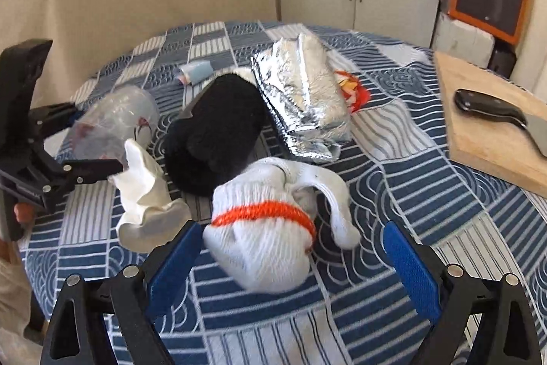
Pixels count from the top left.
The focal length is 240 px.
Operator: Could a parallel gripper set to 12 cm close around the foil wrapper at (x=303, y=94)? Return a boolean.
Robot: true
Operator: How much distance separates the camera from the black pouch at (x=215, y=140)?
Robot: 13.0 cm
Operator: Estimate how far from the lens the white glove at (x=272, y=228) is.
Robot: 9.8 cm
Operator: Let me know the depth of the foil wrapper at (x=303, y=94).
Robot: 14.0 cm
